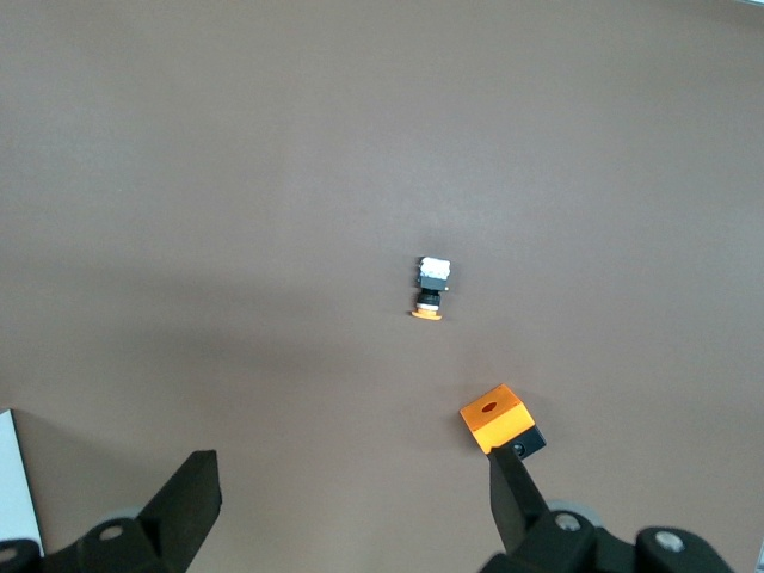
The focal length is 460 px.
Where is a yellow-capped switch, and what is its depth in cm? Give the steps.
Position in the image: (497, 418)
Edge pixels: (483, 395), (521, 457)
Size in the image = √((521 − 483)² + (457 − 395)²) = 73 px
Real size ≈ 9.1 cm
Distance = focal length × real size / size in the image = 460 × 9.1 / 73 = 57.3 cm
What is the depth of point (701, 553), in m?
0.092
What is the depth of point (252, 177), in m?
0.579
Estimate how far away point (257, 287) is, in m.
0.595
